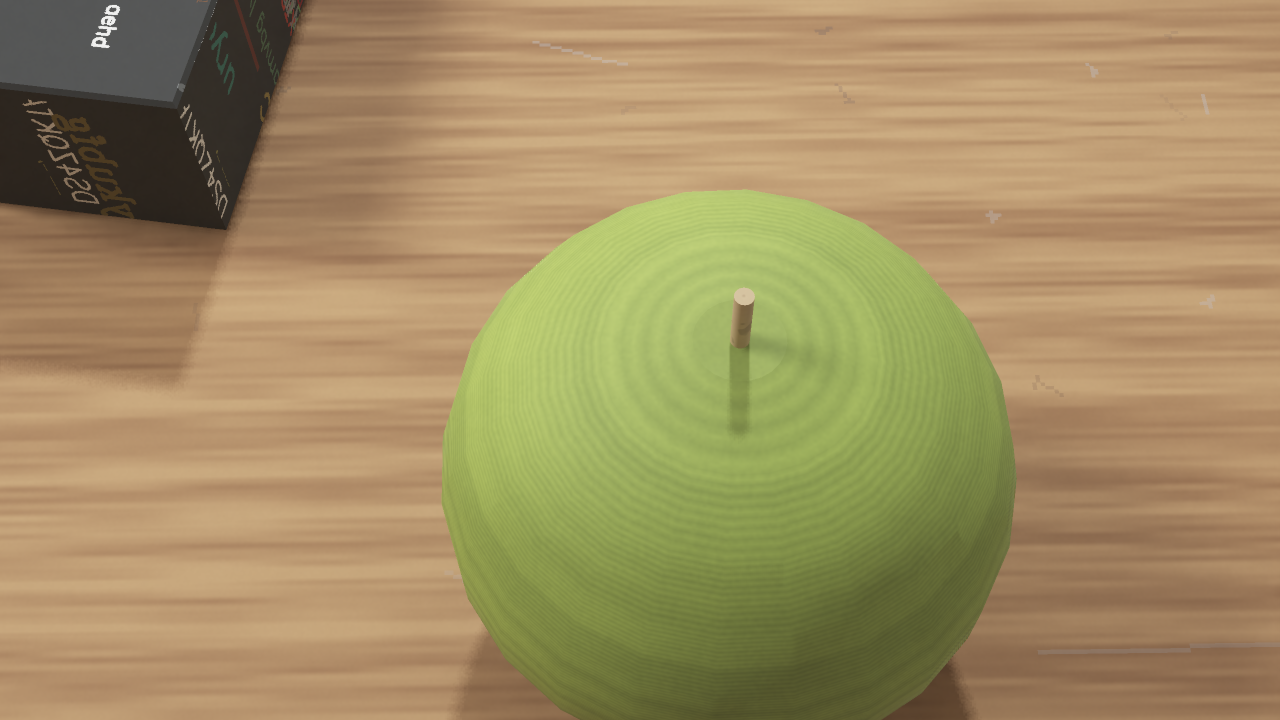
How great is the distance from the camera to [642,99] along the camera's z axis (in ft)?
1.021

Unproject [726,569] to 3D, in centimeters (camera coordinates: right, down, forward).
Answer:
(1.0, 2.5, 18.7)

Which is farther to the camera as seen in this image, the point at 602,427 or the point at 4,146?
the point at 4,146

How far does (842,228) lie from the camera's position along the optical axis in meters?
0.211

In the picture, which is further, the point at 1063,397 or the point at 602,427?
the point at 1063,397

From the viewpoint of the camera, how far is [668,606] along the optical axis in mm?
190

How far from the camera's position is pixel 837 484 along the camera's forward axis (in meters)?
0.189

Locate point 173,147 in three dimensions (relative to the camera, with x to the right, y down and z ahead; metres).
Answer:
(-0.083, -0.038, 0.273)

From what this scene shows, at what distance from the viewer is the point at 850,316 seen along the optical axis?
0.198 metres

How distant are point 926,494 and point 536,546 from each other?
0.050 m

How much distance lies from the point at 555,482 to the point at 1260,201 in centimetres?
17.4

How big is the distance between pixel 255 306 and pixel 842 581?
14.2 centimetres

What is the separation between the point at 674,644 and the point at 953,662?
0.078m

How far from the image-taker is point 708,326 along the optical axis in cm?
19.5

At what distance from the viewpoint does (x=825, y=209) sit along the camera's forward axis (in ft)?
0.723

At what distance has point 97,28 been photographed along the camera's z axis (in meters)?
0.271

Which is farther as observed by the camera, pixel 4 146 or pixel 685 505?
pixel 4 146

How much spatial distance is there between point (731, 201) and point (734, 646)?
6.2 cm

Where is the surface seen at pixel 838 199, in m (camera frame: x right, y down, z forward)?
(0.038, -0.031, 0.299)

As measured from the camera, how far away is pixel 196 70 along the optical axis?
0.885 ft
